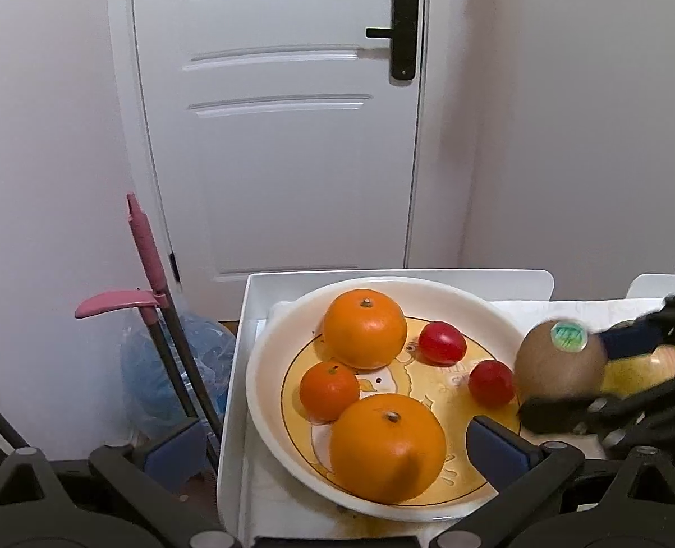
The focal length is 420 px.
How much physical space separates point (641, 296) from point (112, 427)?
111.2 cm

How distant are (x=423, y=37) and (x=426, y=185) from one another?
0.45 meters

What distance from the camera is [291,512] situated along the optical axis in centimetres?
20.1

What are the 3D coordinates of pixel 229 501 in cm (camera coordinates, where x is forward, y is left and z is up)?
(18.4, 5.5, -11.3)

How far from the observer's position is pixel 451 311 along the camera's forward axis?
12.88 inches

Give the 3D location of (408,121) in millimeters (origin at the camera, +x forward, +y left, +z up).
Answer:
(1125, -199, 435)

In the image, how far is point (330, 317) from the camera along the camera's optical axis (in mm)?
283

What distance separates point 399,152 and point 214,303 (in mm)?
805

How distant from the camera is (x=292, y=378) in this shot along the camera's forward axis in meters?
0.28

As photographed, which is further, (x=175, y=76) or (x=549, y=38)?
(x=175, y=76)

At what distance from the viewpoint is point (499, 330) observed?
0.30 meters

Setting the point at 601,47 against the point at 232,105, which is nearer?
the point at 601,47

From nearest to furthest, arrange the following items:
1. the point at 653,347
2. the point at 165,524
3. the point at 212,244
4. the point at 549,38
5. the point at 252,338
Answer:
the point at 165,524 < the point at 653,347 < the point at 252,338 < the point at 549,38 < the point at 212,244

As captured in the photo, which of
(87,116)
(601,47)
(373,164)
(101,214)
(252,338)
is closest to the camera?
(252,338)

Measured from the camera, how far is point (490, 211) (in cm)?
113.9

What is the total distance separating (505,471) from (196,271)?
1.35 metres

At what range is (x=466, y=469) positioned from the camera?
0.22 m

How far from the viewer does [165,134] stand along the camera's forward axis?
1.08 meters

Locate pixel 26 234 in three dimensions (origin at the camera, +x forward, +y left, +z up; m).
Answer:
(0.617, 0.573, 0.094)

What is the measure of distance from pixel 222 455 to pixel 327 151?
1067mm

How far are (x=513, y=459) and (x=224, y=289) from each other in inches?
54.12

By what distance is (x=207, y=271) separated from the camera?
1.35m

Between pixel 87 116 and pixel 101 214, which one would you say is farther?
pixel 101 214
